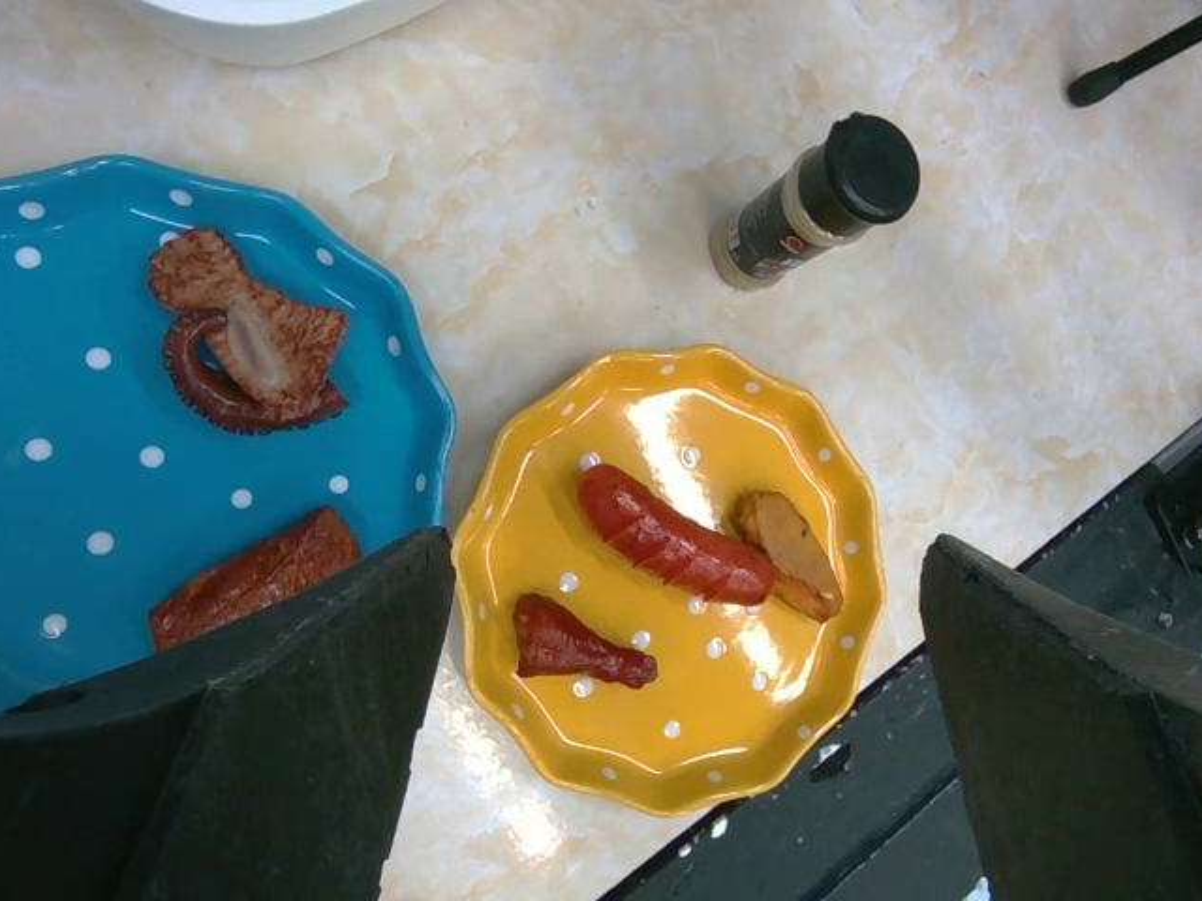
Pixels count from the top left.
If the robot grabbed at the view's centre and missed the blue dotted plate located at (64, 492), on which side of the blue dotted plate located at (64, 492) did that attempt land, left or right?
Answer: right
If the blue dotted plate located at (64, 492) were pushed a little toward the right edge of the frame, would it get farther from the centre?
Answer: no
